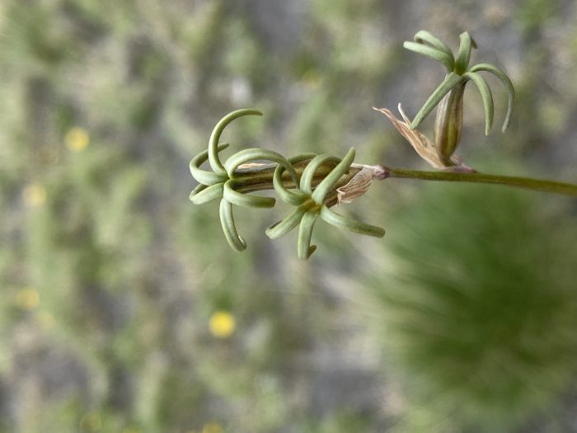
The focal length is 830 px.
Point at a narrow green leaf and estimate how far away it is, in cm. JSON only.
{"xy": [504, 83], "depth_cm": 12.2}
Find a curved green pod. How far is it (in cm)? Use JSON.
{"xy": [257, 157], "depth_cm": 11.8}
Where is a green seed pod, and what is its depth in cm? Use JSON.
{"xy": [449, 124], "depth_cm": 13.5}
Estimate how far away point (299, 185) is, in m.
0.120
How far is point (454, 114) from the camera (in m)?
0.136
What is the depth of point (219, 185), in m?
0.123
